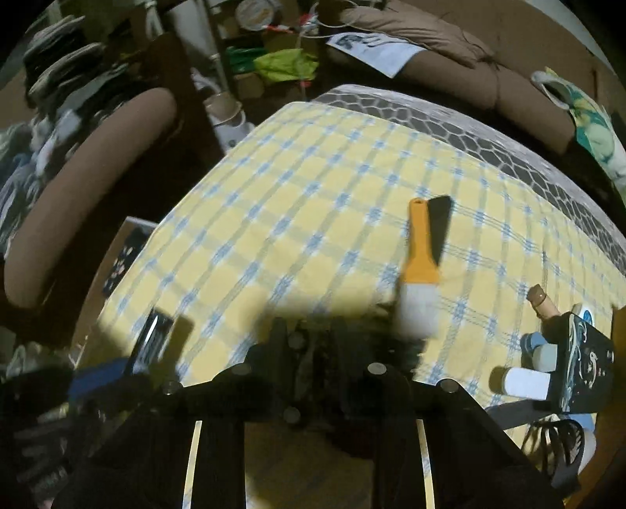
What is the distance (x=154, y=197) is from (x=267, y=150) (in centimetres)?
51.1

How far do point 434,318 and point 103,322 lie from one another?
26.7 cm

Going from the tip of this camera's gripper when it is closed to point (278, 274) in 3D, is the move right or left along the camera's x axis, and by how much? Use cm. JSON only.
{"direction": "left", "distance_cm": 2.0}

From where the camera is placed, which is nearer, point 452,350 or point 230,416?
point 230,416

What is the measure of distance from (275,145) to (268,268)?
147 mm

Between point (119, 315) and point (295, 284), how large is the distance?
0.524ft

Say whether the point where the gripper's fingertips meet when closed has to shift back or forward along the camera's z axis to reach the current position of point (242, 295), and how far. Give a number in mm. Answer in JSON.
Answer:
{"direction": "forward", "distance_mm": 30}

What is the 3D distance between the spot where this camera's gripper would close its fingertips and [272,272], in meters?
0.05

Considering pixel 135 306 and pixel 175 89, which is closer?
pixel 135 306

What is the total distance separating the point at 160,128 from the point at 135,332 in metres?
0.58

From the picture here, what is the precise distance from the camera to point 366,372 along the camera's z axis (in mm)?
78

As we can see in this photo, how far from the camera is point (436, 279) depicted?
0.14 m

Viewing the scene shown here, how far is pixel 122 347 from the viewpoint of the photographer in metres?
0.15

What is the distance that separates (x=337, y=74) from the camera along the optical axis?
27.05 inches

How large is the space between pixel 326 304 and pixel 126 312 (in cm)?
16.9

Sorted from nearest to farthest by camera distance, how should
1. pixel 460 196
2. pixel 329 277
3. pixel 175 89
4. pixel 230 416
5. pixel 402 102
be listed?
1. pixel 230 416
2. pixel 329 277
3. pixel 460 196
4. pixel 402 102
5. pixel 175 89

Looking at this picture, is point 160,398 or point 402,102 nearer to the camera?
point 160,398

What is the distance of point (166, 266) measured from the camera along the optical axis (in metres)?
0.18

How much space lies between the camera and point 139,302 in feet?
0.54

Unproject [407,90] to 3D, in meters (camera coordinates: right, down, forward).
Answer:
(0.324, -0.544, 0.583)

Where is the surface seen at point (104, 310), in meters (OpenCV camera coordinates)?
(-0.191, 0.048, 0.165)

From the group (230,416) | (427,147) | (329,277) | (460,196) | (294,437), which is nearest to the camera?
(230,416)

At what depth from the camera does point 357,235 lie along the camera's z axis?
6.80 inches

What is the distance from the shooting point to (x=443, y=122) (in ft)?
0.81

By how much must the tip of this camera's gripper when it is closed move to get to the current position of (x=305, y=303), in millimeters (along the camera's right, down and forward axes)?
(-2, -9, 23)

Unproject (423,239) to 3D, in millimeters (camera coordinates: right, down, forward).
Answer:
(83, -15, 158)

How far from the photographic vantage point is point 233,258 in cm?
17.4
